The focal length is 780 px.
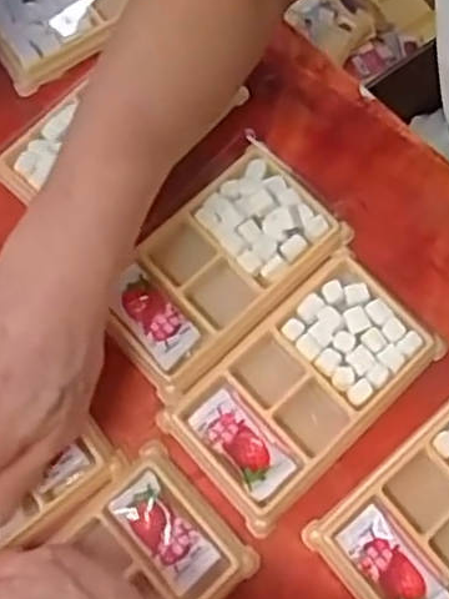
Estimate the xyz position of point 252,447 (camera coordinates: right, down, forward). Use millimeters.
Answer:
(15, 74, 406)

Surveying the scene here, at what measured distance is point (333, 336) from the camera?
0.42m

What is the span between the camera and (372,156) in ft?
1.49

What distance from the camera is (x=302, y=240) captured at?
43.3 cm

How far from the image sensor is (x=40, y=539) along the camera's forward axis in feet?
1.33

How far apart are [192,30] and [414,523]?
0.869 ft

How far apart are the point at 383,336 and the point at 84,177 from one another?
0.583 feet

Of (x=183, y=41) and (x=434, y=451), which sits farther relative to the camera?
(x=434, y=451)

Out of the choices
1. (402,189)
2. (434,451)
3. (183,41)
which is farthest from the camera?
(402,189)

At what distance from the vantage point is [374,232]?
44.1cm

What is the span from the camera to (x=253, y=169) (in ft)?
1.45

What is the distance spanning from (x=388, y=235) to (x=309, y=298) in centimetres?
6.2

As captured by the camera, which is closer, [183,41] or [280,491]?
[183,41]

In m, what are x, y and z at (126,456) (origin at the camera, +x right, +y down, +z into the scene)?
(-0.050, 0.080, 0.418)

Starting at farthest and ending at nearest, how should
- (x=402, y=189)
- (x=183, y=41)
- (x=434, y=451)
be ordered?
(x=402, y=189) > (x=434, y=451) > (x=183, y=41)

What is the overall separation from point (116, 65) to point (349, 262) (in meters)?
0.16

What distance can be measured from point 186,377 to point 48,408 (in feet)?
0.26

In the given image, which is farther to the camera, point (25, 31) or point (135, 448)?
point (25, 31)

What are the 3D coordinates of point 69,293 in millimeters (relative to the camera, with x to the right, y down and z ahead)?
(-72, -3, 369)

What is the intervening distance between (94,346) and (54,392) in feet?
0.09

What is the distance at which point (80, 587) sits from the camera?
33.0cm

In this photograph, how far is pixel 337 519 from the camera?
0.40 metres

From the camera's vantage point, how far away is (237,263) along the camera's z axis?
16.93 inches
